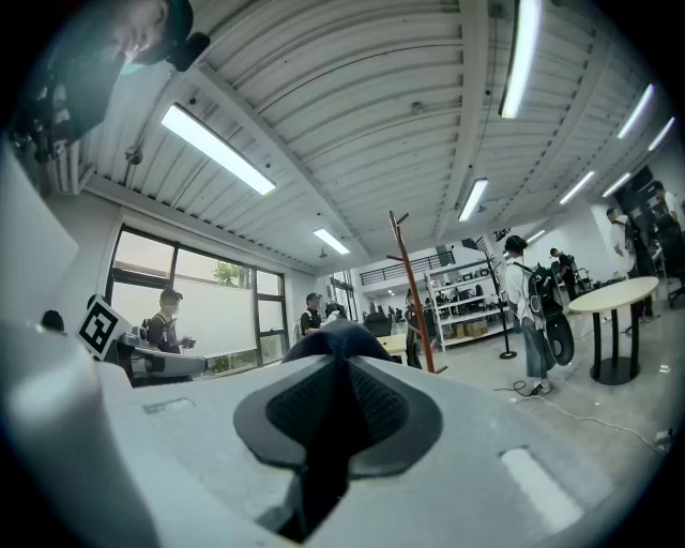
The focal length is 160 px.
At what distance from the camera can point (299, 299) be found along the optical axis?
162.26 inches

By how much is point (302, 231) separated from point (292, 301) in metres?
1.81

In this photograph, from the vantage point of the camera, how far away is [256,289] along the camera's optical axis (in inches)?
132.79

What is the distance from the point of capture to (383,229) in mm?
3255

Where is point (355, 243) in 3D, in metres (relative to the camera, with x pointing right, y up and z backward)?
(0.246, 0.762, -3.562)

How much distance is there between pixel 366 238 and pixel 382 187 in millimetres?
1565

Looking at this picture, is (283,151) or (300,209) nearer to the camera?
(283,151)

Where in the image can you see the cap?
[334,337]

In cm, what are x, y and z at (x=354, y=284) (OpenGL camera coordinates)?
(34.9, -23.5, -567.1)

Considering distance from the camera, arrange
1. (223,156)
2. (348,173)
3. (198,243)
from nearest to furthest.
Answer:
(223,156)
(348,173)
(198,243)

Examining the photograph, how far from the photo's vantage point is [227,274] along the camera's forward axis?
2860 mm

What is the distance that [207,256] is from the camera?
8.103ft

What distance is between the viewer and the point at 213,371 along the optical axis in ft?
7.24

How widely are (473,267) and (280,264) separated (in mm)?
4930

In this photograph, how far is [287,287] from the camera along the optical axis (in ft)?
13.30

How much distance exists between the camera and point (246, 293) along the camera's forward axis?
3208mm

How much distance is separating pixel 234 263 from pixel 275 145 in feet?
8.74

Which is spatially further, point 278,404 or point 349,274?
point 349,274

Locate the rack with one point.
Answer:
(412, 294)
